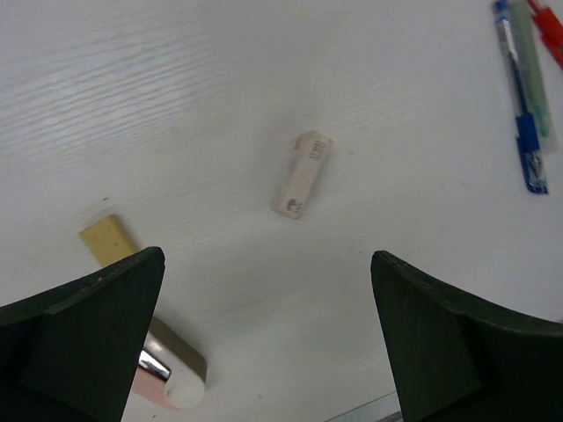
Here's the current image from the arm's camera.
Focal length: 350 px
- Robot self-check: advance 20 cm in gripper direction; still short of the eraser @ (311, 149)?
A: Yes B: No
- B
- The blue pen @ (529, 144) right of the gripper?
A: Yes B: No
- A
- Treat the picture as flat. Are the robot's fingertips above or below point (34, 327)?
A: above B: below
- A
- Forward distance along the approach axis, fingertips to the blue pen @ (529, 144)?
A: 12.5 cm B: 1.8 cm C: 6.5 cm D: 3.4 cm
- A
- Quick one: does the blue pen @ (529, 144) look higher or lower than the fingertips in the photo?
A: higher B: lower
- A
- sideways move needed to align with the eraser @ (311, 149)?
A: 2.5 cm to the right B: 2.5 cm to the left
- A
